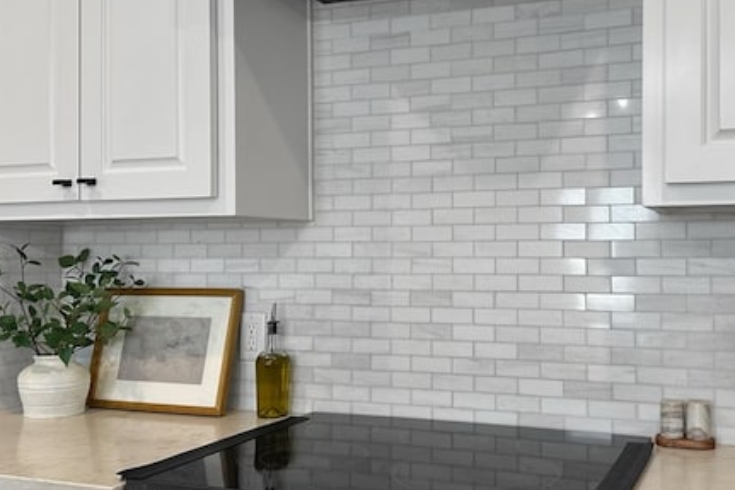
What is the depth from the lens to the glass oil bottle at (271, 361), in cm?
232.8
